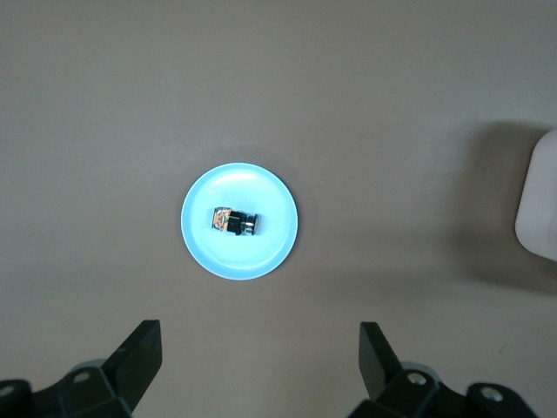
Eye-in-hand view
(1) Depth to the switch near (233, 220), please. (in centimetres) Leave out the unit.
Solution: 51.9
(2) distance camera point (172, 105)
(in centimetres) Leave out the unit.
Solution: 54.5
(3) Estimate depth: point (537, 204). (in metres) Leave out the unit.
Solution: 0.468
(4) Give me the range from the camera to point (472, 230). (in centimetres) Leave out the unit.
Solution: 53.4
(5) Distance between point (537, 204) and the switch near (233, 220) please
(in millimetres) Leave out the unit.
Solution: 436
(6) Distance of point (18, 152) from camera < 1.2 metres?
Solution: Yes
